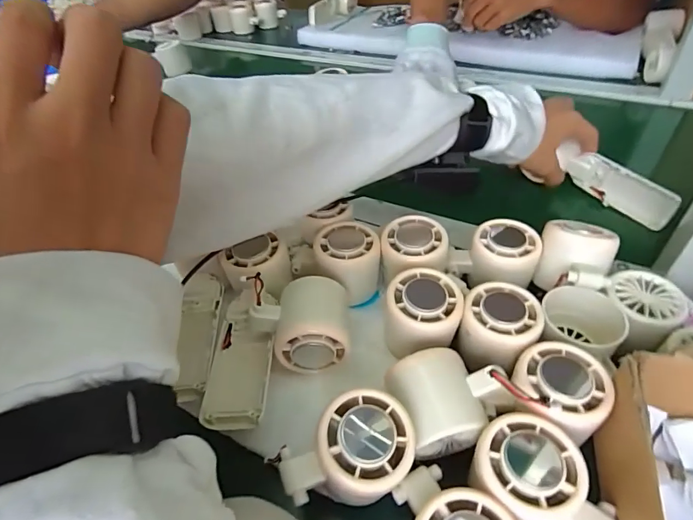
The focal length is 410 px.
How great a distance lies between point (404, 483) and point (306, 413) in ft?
0.294

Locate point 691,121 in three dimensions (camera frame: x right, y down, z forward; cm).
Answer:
(52.8, -21.2, 63.0)

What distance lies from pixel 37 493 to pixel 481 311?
260 millimetres

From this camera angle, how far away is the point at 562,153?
47.5 centimetres

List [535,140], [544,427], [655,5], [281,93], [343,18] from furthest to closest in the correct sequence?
[343,18] → [655,5] → [535,140] → [281,93] → [544,427]

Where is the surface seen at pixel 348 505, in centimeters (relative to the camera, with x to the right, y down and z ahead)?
(0.1, 15.3, 25.7)

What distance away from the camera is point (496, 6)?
704 millimetres

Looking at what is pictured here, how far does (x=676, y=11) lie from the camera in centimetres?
73.3

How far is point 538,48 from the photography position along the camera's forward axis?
73.8cm

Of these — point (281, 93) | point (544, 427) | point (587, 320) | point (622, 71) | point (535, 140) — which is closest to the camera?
point (544, 427)

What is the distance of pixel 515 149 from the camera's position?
39.2 cm

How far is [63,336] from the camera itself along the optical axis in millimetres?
148

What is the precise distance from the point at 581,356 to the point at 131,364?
260mm

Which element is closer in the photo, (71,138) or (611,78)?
(71,138)

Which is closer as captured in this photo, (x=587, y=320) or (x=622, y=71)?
(x=587, y=320)

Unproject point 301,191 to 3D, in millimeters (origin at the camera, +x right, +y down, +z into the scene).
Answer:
(-33, -50, 301)

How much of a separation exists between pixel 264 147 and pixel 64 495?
21.0cm

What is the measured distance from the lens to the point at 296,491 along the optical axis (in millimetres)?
230

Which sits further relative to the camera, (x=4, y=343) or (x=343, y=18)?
(x=343, y=18)

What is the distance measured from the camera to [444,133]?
0.340 metres

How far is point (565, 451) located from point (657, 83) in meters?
0.675

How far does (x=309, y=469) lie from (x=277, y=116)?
22.0cm

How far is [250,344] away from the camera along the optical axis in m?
0.317
